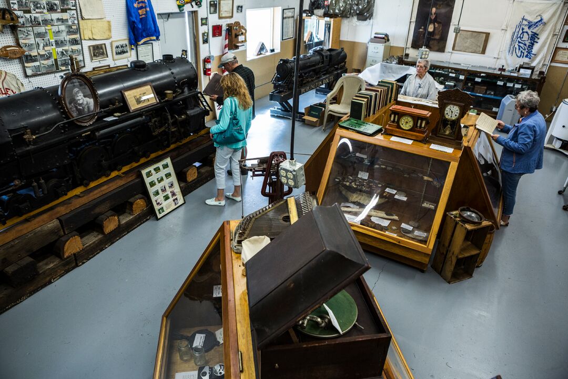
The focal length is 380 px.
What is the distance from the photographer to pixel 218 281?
232 centimetres

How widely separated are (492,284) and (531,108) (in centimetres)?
195

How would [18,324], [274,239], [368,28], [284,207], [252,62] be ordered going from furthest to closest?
[368,28] > [252,62] > [18,324] > [284,207] > [274,239]

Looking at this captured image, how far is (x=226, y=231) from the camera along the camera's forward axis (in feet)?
8.23

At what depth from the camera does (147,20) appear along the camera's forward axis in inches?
214

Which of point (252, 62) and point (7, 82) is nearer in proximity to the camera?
point (7, 82)

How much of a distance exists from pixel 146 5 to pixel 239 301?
195 inches

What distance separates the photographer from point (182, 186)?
201 inches

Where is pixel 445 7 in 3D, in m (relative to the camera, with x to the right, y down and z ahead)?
(3.82, -4.32, 9.09)

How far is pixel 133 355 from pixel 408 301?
7.92 feet

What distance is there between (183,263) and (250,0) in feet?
20.2

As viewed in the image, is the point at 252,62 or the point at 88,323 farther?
the point at 252,62

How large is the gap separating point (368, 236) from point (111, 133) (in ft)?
9.43

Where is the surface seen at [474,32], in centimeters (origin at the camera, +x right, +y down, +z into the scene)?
(447, -368, 900)

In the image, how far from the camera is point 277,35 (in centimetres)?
955

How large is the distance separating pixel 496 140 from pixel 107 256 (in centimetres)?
438

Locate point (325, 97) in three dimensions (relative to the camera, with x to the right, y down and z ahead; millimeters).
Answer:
(1053, -2340, 9781)

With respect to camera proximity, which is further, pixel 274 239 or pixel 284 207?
pixel 284 207

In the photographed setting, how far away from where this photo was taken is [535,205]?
17.3 feet

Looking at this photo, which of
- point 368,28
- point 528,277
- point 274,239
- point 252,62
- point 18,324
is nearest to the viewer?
point 274,239

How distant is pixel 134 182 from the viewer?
173 inches

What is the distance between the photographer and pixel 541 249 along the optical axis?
4391 mm

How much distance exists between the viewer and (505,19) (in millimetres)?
8602
